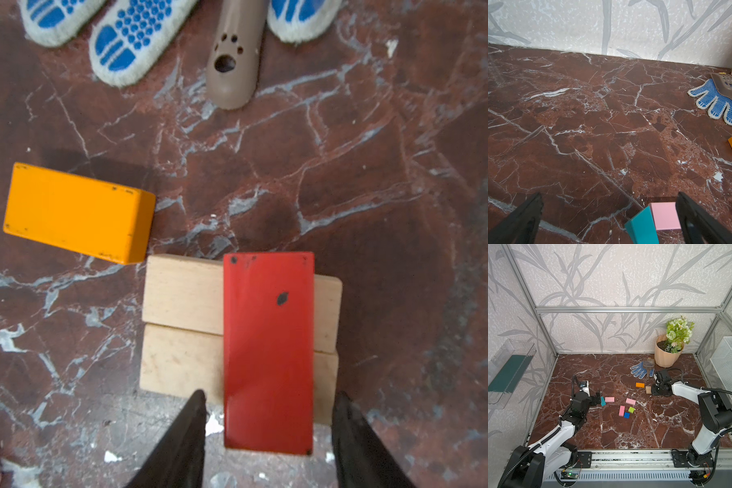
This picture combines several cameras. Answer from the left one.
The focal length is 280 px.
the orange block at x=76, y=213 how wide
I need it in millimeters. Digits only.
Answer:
29
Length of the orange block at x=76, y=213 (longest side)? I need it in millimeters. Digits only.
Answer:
60
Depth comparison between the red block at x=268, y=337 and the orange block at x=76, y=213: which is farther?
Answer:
orange block
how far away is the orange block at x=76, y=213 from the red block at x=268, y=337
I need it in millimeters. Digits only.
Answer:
91
